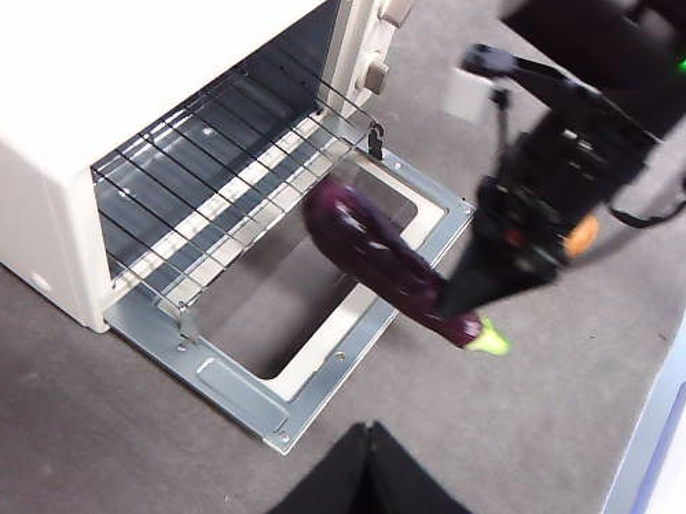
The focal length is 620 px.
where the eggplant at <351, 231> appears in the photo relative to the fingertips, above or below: above
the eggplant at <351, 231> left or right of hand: left
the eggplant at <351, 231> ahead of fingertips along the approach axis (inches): 10.5
